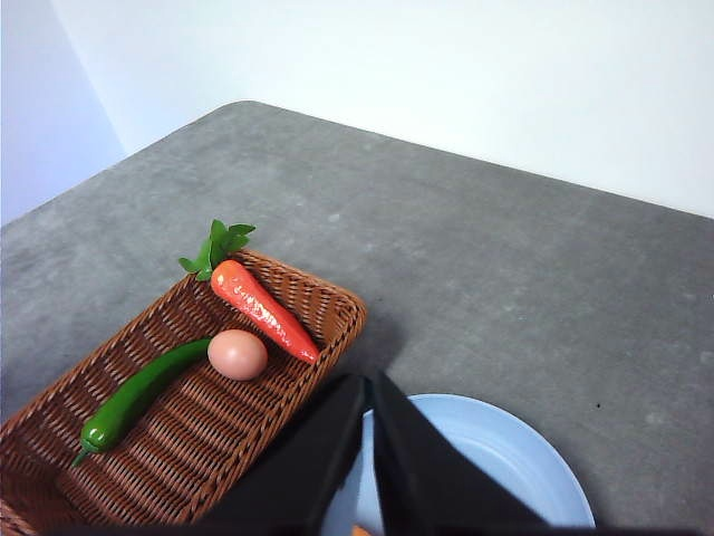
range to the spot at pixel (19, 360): 54.2 centimetres
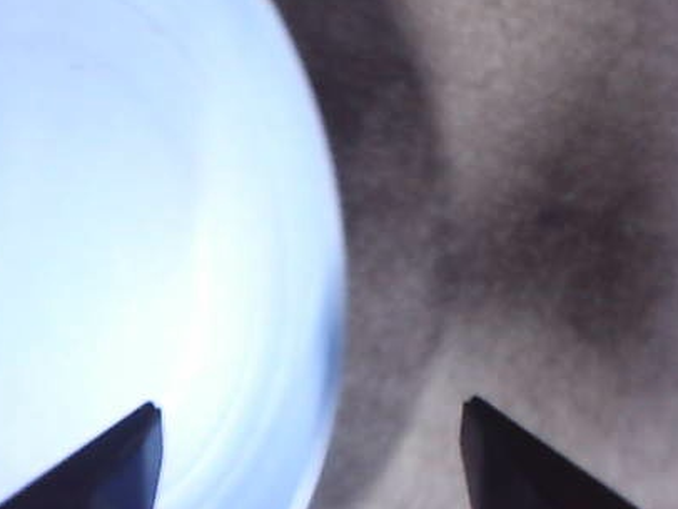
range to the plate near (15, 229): 19.0 centimetres
